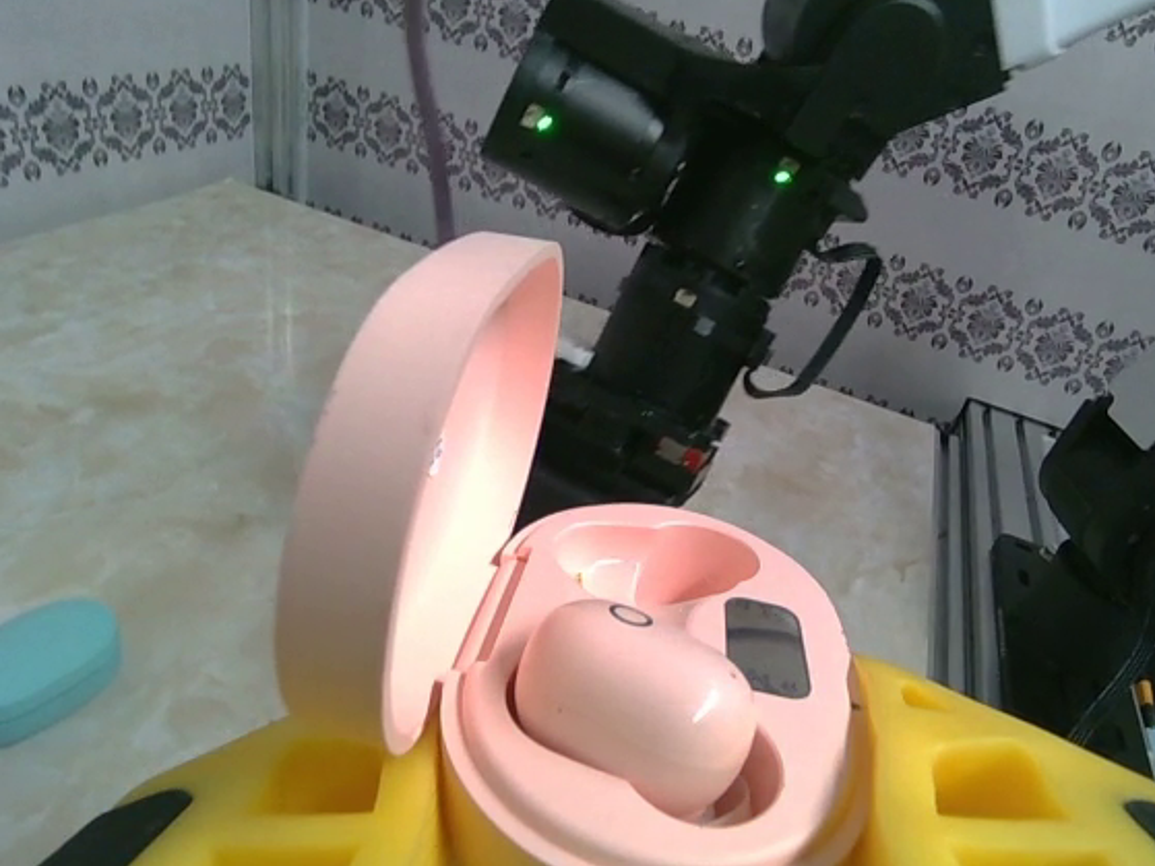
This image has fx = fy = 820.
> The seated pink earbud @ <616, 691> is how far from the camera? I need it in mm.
about 66 millimeters
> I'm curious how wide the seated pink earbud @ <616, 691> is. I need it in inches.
about 0.5 inches
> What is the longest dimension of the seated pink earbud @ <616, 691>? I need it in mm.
about 21 millimeters
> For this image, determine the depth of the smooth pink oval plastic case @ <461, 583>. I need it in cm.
about 8.6 centimeters
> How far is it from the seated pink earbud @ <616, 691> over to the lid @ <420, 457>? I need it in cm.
about 2.6 centimeters
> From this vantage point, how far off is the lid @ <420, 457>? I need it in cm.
about 5.5 centimeters
